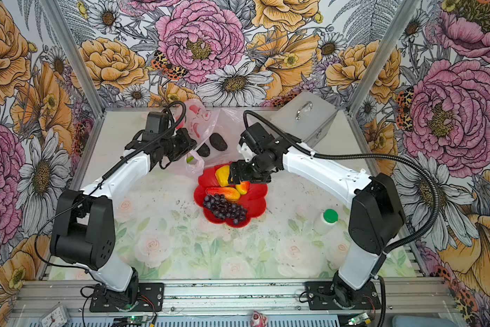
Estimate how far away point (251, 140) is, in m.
0.723
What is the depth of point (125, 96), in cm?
124.1
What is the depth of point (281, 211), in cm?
92.5
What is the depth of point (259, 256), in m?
0.829
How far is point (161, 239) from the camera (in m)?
0.860
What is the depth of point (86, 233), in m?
0.456
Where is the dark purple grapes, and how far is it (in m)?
(221, 208), 0.873 m
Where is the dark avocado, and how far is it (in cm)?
(216, 139), 108.5 cm
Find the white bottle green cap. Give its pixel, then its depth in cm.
(323, 225), 81.9 cm
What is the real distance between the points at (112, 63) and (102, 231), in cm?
83.2
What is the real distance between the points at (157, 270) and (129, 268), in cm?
17.2
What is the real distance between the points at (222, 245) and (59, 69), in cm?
85.3
